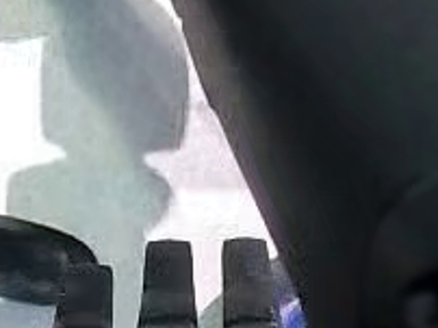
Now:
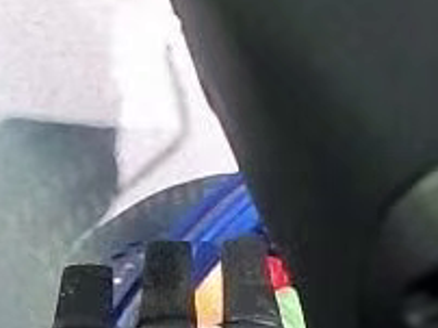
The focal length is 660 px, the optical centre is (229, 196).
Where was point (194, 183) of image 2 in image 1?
hidden
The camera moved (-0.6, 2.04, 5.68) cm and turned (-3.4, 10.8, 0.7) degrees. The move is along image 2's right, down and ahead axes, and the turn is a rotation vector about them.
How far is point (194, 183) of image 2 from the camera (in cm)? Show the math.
Same point in image 1: hidden, so can't triangulate
Depth ~ 57.5 cm
